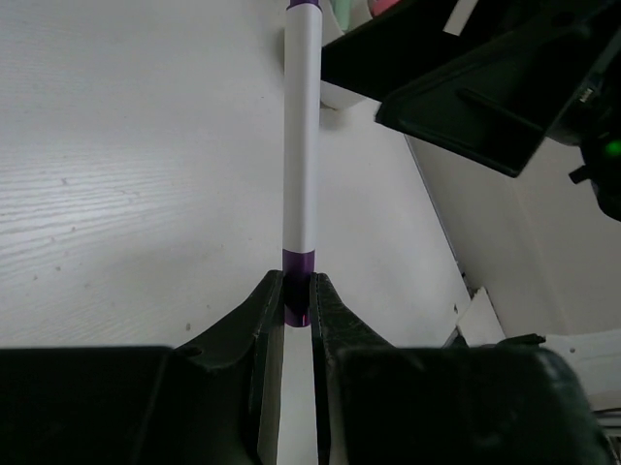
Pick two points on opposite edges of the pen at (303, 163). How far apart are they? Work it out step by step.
Actual span ≈ 1.2 cm
Endpoints: (283, 163), (316, 163)
Span in the image = 316 - 283 = 33 px
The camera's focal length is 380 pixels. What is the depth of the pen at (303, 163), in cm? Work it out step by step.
Distance from the camera = focal length * actual span / span in the image = 380 * 1.2 / 33 = 13.8 cm
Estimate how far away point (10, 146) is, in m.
0.239
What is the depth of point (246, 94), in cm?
42.6
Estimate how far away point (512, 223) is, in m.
0.735
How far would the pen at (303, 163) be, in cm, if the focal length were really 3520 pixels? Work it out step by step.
Distance from the camera = focal length * actual span / span in the image = 3520 * 1.2 / 33 = 128.0 cm
